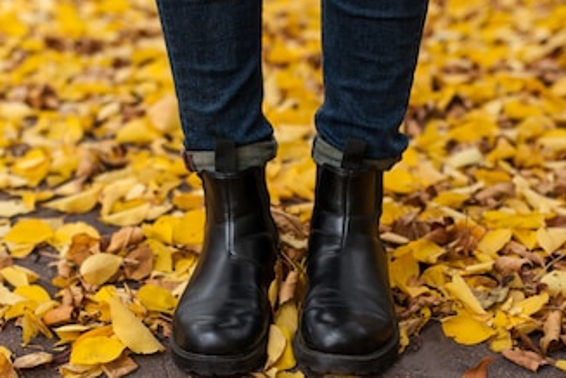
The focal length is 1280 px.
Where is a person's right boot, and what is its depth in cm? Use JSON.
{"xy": [229, 280], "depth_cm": 128.2}
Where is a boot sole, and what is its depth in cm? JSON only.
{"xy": [345, 359], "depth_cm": 123.4}
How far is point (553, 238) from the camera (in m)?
1.462
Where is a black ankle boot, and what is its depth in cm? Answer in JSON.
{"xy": [347, 280], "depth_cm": 127.6}
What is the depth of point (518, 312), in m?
1.335
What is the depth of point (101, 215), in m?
1.592
